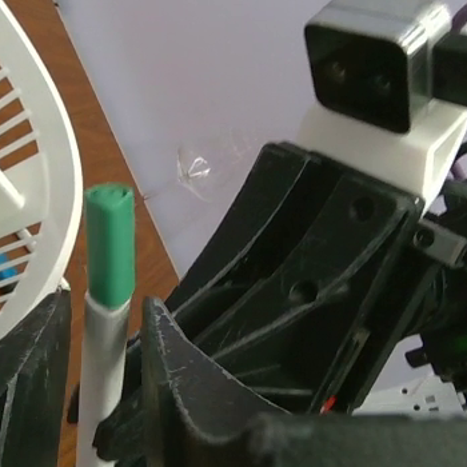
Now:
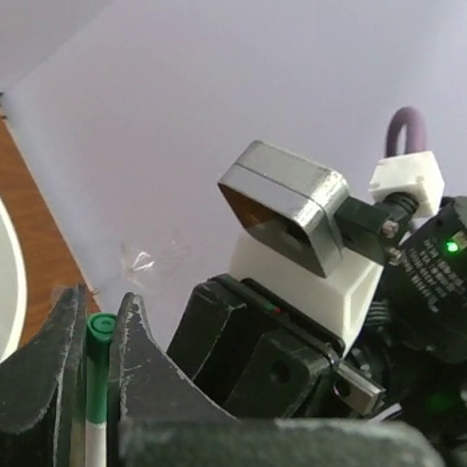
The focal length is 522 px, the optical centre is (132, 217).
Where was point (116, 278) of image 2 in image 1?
[170, 183]
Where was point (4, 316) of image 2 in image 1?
[59, 216]
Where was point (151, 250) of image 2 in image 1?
[208, 156]
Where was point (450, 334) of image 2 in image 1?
moved
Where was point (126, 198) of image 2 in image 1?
[183, 99]
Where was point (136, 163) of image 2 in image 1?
[197, 61]
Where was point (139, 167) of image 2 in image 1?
[200, 65]
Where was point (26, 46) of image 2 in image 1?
out of view
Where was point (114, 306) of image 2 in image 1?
[163, 212]
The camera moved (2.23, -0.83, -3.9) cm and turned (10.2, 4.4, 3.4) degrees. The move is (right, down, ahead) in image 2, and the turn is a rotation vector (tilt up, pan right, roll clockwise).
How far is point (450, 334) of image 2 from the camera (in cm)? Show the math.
Match in image 1: it moved, so can't triangulate
Estimated depth: about 21.9 cm
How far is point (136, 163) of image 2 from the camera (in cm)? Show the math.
Match in image 1: (197, 61)
Lens distortion: small
With the camera's turn undone = (197, 61) rotated by (-10.2, -4.4, -3.4) degrees = (149, 156)
Shift in x = 149 - 136 = 13 px
Pixels from centre = 149 - 132 = 17 px
Depth = (focal length * move right - pixels from centre * move ahead) / shift = (522 * 2.23 - 17 * (-3.9)) / 13 = (1164.06 - (-66.3)) / 13 = 1230.36 / 13 = 94.6 cm
